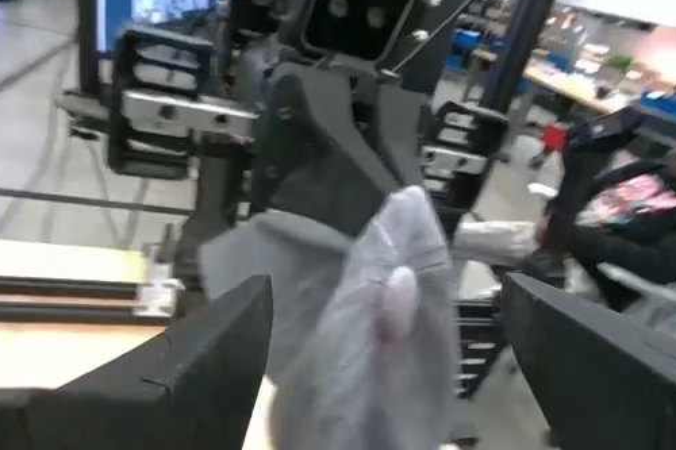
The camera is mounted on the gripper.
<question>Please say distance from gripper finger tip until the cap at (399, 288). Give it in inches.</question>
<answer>0.3 in</answer>
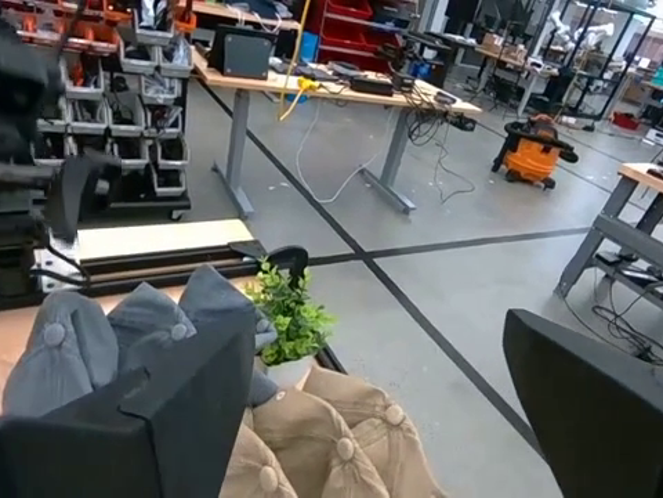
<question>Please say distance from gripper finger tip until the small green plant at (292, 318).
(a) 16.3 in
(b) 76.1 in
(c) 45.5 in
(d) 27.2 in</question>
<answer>a</answer>
